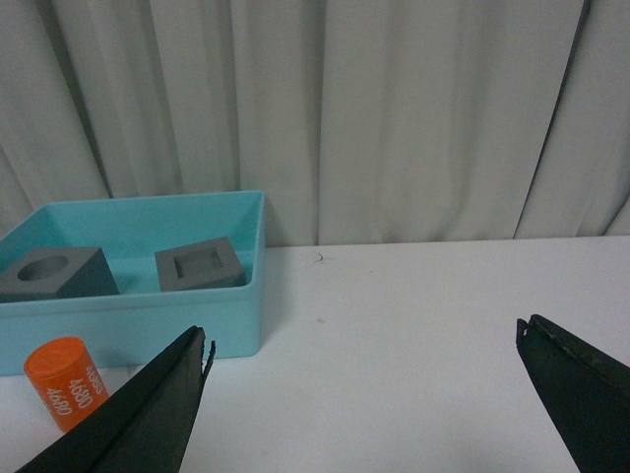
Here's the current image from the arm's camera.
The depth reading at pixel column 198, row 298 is 383 mm.
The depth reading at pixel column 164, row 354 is 86 mm.
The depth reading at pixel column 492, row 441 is 347 mm.
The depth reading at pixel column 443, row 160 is 559 mm.
